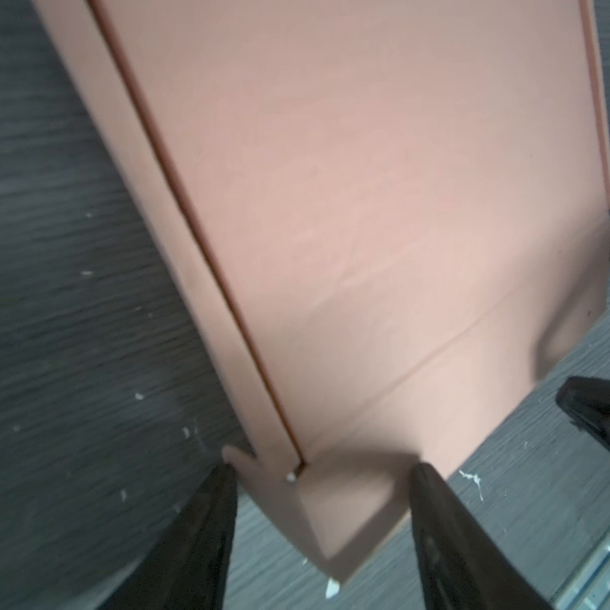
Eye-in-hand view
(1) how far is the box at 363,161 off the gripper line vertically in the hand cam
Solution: Up 78 mm.
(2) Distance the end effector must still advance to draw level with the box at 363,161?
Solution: 16 mm.
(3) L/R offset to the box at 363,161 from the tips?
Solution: Right 10 mm.
